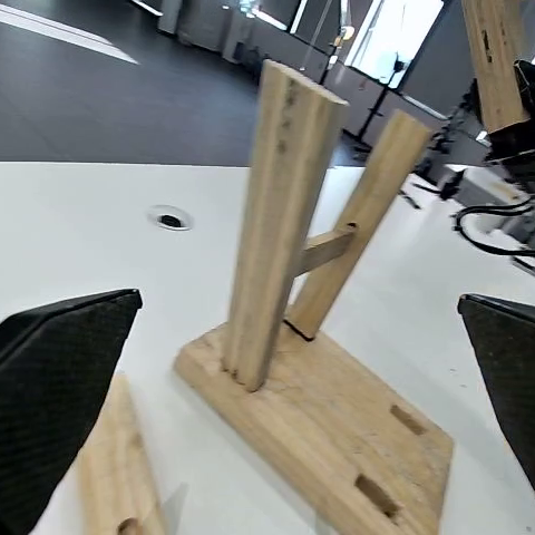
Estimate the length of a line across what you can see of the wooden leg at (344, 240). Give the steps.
Actual size ≈ 20.8 cm
Edge pixels: (294, 328), (415, 120)
Size in pixels = √((415 − 294)² + (328 − 120)²) = 241 px
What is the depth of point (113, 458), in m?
0.199
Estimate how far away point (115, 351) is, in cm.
8.7
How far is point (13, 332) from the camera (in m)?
0.060
